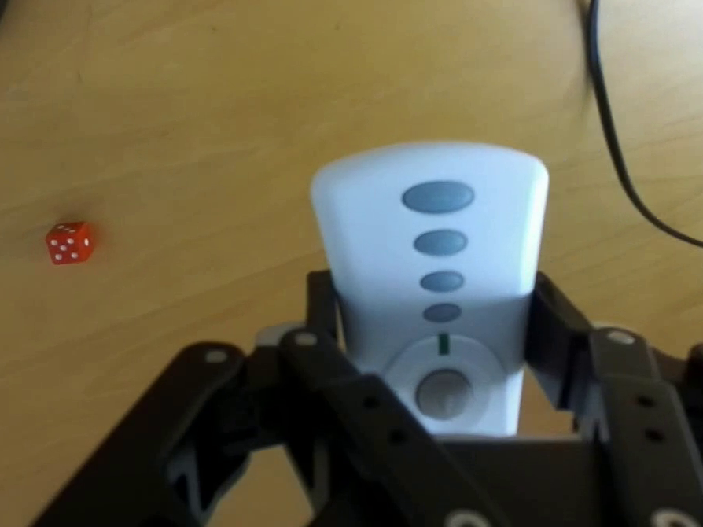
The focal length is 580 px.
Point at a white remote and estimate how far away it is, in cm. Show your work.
Pixel: (437, 264)
Endpoints: (331, 272), (530, 298)
Size in the image = sqrt((530 - 331)**2 + (298 - 272)**2) = 201 px
Physical size ~ 5.1 cm
Distance from the camera = focal length * physical size / size in the image = 580 * 5.1 / 201 = 14.7 cm
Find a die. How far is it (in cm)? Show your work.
Pixel: (70, 244)
Endpoints: (47, 244), (94, 241)
Size in the image = sqrt((94 - 47)**2 + (244 - 241)**2) = 47 px
Physical size ~ 2.1 cm
Distance from the camera = focal length * physical size / size in the image = 580 * 2.1 / 47 = 25.9 cm
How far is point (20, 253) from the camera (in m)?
0.286
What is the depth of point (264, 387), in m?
0.116
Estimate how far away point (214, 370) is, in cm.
11.1
